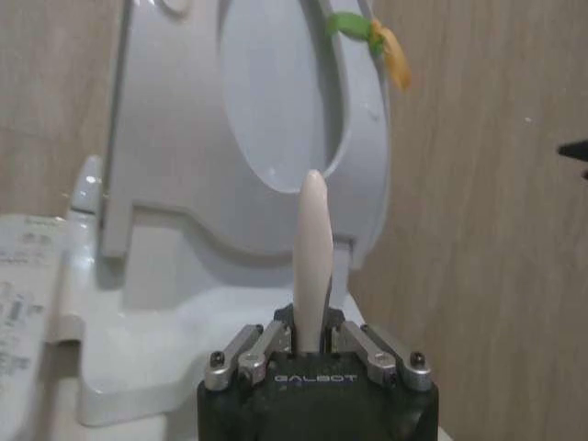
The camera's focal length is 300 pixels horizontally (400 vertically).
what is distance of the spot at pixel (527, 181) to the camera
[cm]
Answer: Roughly 56.9 cm from the viewpoint.
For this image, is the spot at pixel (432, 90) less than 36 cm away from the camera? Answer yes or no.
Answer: no
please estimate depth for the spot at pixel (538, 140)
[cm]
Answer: 56.1 cm or so.
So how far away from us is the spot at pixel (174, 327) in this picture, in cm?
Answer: Roughly 32.6 cm from the viewpoint.
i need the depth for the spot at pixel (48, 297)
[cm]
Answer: Estimated at 23.5 cm.
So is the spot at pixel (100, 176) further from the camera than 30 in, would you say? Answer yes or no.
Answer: no
